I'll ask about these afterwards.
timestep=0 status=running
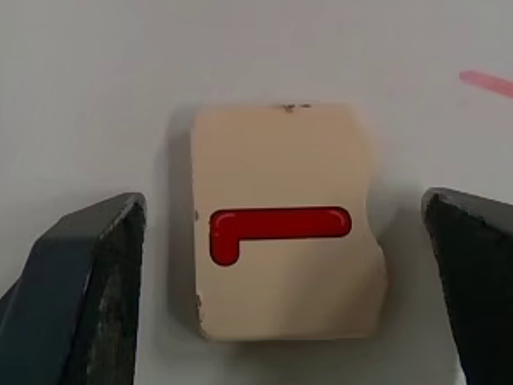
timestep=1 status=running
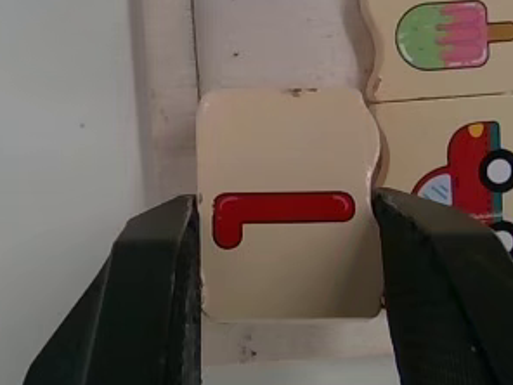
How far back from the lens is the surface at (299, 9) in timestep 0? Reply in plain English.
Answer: Depth: 12cm.
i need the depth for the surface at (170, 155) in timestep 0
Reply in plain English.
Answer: 11cm or so.
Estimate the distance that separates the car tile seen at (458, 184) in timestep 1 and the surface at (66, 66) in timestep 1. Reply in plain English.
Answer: Close to 7cm.
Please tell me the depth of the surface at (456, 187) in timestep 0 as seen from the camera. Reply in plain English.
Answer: I'd say 11cm.
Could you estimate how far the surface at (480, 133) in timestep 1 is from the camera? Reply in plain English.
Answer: 11cm, roughly.
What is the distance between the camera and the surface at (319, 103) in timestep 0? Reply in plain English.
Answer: 11cm.
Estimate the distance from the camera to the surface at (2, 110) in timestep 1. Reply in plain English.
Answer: Maybe 11cm.
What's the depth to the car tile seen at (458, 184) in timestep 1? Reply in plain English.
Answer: I'd say 12cm.
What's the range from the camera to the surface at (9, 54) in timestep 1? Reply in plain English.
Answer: Approximately 11cm.
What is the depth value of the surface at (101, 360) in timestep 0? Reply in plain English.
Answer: I'd estimate 7cm.
